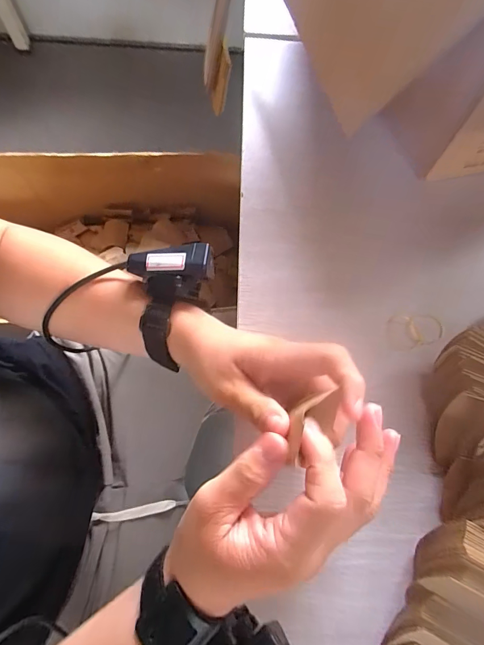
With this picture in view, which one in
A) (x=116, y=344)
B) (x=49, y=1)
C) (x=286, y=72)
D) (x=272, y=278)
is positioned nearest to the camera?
(x=116, y=344)

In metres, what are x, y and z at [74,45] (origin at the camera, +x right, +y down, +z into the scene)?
(-0.771, -1.274, 1.604)

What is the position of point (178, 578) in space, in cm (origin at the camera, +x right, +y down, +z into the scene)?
(-3.8, 15.2, 20.7)

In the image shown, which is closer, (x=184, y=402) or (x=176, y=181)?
(x=184, y=402)

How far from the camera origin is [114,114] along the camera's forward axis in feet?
5.875

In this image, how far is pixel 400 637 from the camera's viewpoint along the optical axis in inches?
9.19

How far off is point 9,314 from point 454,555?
1.370 feet

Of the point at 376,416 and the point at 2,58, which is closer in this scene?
the point at 376,416

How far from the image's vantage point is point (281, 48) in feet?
1.635

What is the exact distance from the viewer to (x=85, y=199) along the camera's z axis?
2.822 ft

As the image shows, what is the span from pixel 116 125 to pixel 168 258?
1902 millimetres

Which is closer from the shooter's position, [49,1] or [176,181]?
[176,181]

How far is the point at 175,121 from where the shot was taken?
180.2 cm

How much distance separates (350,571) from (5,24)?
209.3cm

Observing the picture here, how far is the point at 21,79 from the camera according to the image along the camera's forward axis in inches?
65.92

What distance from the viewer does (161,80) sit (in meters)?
1.698

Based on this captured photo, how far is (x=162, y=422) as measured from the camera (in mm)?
504

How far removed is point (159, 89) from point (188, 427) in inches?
71.30

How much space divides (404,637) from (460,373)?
0.647 feet

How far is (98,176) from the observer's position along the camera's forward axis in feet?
2.651

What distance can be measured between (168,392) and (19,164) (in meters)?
0.636

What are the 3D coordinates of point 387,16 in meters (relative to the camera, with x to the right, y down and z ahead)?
(0.174, -0.365, 0.417)

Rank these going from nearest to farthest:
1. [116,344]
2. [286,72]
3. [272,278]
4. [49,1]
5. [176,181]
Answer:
[116,344] < [272,278] < [286,72] < [176,181] < [49,1]
